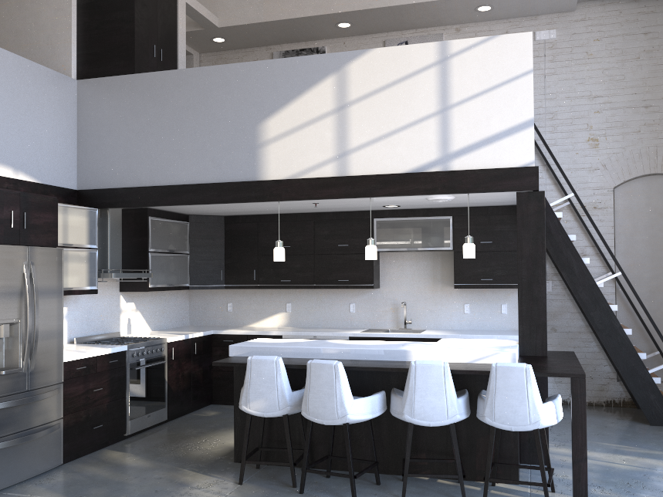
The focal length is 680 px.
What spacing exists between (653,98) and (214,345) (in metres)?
5.80

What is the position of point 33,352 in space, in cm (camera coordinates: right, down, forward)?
(-224, 78, 512)

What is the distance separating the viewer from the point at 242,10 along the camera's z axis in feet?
27.6

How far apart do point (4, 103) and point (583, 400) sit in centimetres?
518

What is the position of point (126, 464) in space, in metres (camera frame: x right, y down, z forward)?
(-1.68, 1.76, 5.55)

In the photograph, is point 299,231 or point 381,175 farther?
point 299,231

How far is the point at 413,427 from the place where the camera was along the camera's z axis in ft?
17.0

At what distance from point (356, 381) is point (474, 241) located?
2922 mm

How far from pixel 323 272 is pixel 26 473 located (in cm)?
400

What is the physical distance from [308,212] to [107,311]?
2.56 metres

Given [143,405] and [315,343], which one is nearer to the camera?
[315,343]

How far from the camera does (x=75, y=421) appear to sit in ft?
18.6

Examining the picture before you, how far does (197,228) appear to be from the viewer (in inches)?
328

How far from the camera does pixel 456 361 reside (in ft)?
16.7

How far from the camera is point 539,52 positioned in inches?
323

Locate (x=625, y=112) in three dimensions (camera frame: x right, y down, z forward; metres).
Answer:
(3.38, -1.56, 7.92)

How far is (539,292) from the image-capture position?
5.50 m

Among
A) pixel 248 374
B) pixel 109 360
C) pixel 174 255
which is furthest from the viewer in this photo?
pixel 174 255

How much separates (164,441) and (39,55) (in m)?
4.05

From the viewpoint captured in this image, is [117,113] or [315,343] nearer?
[315,343]

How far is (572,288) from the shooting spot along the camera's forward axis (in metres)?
7.10

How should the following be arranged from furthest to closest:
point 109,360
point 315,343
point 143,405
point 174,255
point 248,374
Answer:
point 174,255 → point 143,405 → point 109,360 → point 315,343 → point 248,374

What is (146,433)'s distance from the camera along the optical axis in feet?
21.8
